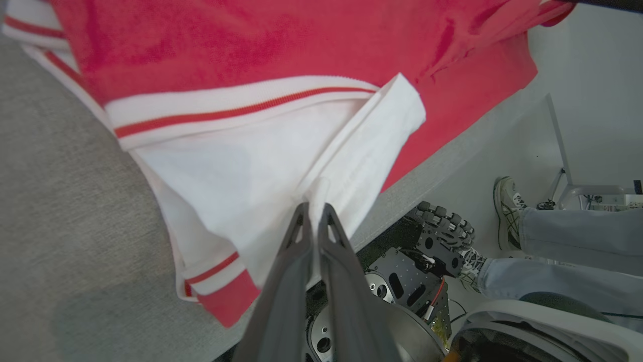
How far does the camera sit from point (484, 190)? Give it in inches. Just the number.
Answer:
31.2
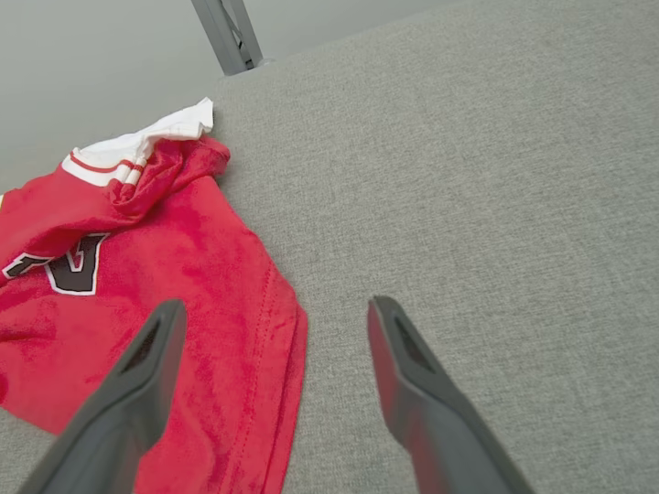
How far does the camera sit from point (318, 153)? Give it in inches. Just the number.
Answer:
11.4
